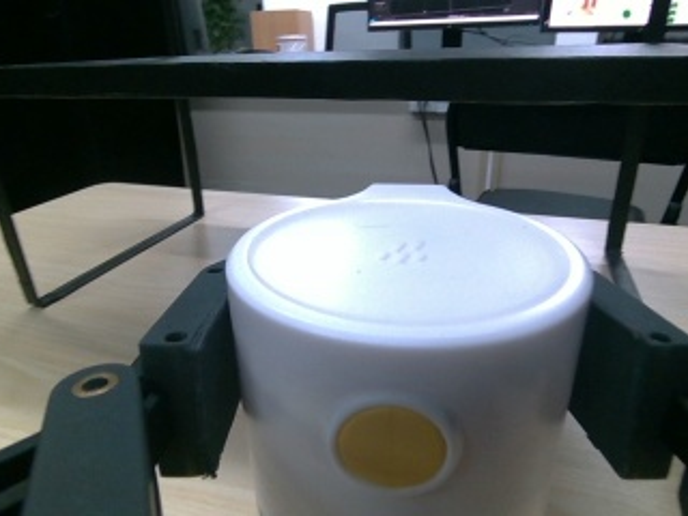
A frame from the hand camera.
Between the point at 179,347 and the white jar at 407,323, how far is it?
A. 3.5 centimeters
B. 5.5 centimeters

A

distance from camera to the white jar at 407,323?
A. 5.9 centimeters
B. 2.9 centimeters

A

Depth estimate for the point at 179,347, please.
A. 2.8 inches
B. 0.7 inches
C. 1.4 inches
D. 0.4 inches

A

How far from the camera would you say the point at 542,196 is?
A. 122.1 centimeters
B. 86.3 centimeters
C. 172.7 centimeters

A

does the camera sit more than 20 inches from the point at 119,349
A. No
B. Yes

A

